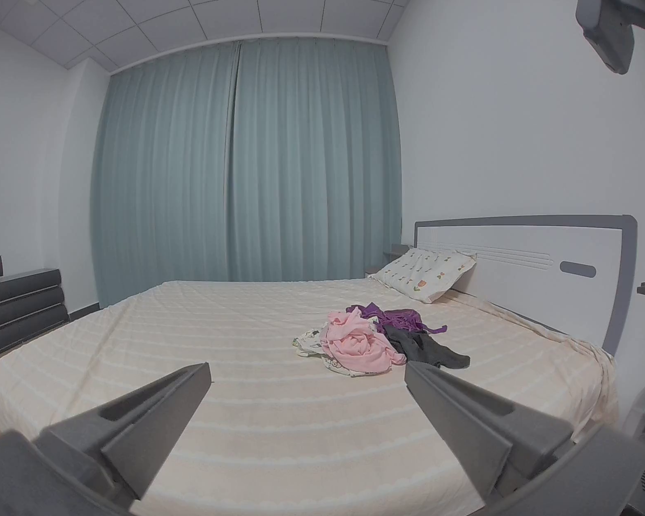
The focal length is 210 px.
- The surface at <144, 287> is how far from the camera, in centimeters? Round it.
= 174
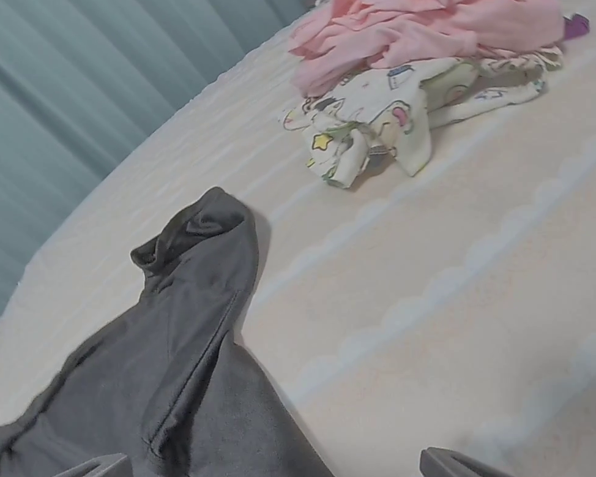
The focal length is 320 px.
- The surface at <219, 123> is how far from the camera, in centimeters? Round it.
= 60
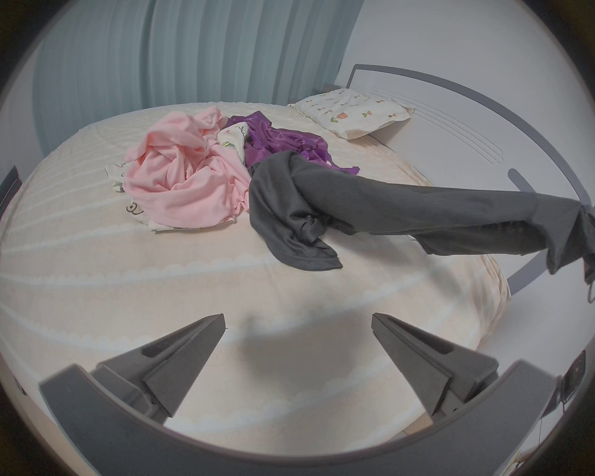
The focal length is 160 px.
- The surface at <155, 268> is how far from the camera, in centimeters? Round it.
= 15
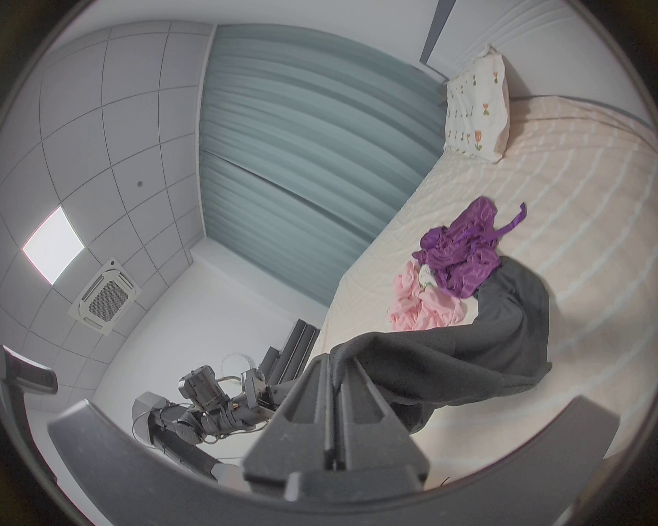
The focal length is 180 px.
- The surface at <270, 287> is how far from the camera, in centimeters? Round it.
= 307
